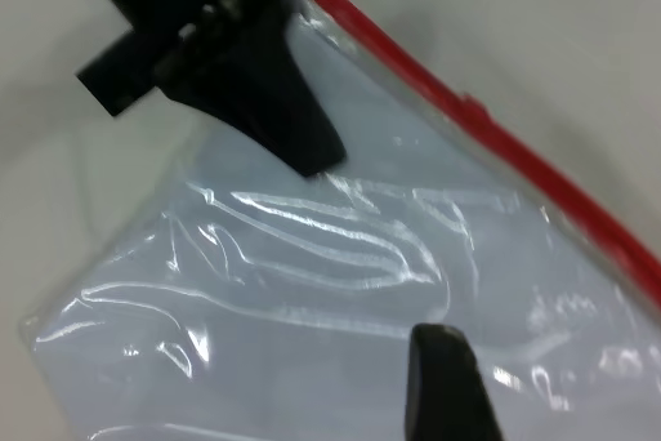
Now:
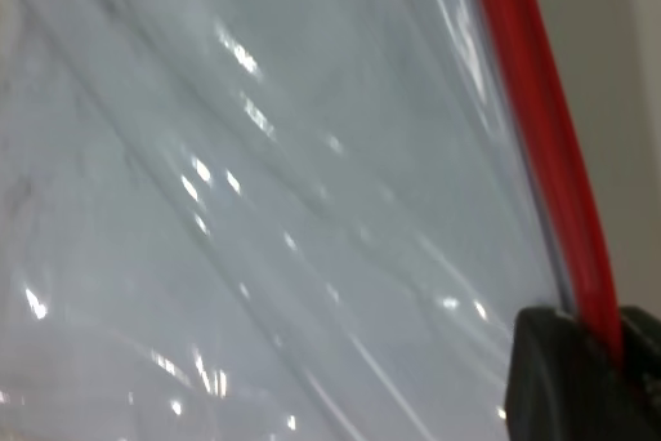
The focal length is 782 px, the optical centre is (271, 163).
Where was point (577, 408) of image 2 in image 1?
on the gripper
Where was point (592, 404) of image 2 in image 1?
on the gripper
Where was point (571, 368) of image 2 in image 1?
on the gripper
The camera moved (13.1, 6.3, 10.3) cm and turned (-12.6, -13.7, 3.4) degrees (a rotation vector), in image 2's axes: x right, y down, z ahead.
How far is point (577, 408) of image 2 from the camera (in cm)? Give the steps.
Match in image 1: it moves with the camera, so can't triangulate
Depth: about 10.4 cm
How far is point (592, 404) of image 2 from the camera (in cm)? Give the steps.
Match in image 1: it moves with the camera, so can't triangulate
Depth: about 10.1 cm
